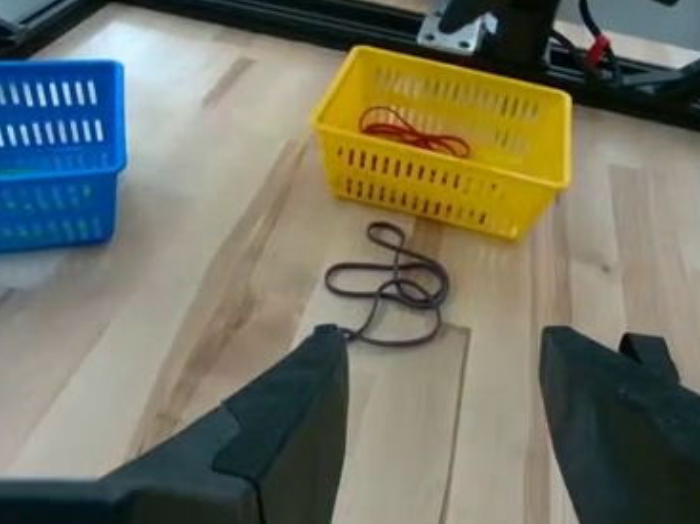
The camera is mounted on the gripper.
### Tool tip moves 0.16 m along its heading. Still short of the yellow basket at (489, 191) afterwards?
Yep.

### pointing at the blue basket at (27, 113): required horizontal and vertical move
Left by 0.230 m, up by 0.003 m.

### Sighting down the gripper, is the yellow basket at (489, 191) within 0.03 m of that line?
Nope.

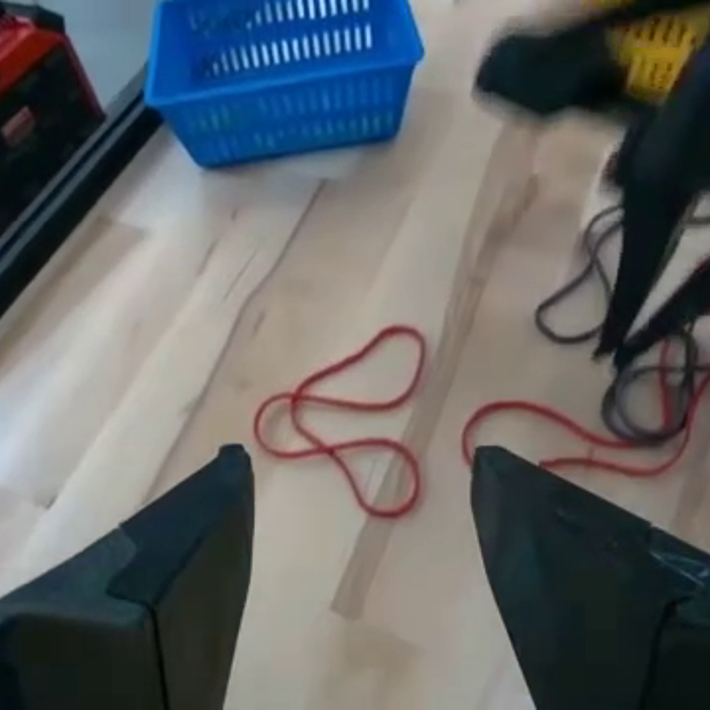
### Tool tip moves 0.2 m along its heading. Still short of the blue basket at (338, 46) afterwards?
Yep.

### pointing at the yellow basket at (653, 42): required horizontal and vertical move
Right by 0.181 m, up by 0.102 m.

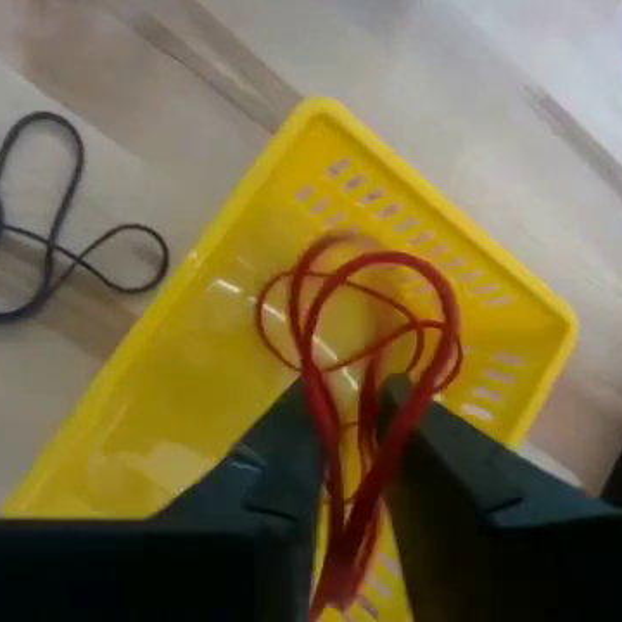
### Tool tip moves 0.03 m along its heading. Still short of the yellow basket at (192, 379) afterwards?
Yep.

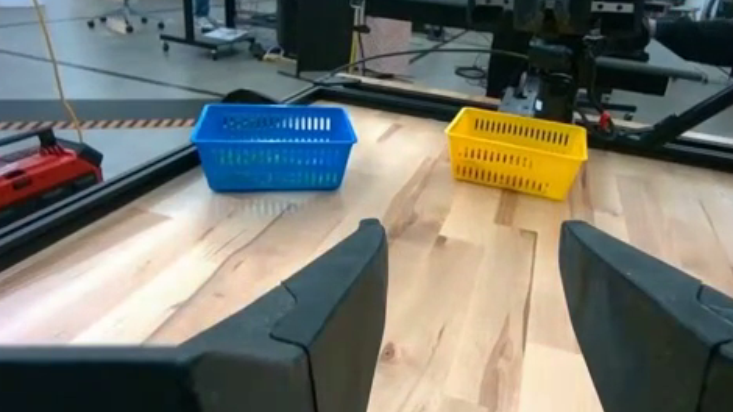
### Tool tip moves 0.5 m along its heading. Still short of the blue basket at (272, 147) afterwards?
Nope.

